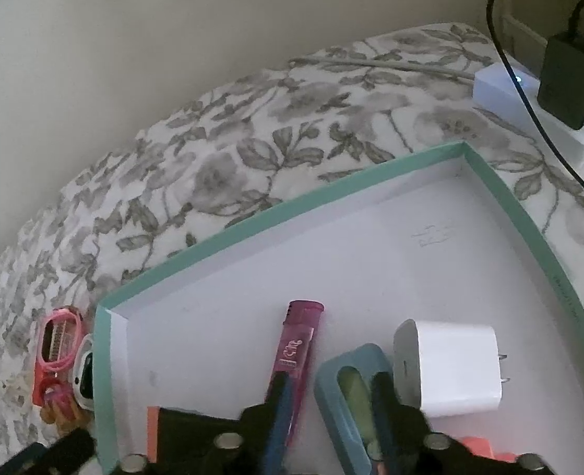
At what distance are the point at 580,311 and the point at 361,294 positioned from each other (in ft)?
0.402

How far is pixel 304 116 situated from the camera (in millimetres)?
296

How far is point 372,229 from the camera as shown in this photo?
0.199m

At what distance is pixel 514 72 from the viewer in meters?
0.206

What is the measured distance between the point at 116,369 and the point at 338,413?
177mm

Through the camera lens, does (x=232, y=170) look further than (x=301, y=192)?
Yes

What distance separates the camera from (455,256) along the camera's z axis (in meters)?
0.169

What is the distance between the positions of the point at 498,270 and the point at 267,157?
201 millimetres

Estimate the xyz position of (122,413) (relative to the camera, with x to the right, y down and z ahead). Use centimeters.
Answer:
(-13.1, 12.1, 18.8)

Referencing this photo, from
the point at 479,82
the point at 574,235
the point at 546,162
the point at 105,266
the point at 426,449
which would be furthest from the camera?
the point at 105,266

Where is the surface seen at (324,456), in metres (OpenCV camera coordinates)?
(0.015, 0.111, 0.136)

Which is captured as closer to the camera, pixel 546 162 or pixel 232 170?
pixel 546 162

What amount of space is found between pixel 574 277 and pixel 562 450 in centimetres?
10.2

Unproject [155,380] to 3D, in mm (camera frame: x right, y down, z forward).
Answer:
(-100, 96, 198)

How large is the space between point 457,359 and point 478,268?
0.226 ft

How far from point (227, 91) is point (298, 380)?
0.370 meters

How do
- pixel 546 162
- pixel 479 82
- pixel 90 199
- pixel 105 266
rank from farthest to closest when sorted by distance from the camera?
pixel 90 199, pixel 105 266, pixel 479 82, pixel 546 162

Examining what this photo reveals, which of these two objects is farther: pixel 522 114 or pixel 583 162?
pixel 522 114

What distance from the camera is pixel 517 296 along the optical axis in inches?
5.64

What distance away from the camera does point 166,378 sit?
0.196 meters

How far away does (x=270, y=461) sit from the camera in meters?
0.068

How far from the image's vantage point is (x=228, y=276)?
0.220 m

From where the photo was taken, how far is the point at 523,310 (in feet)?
0.452
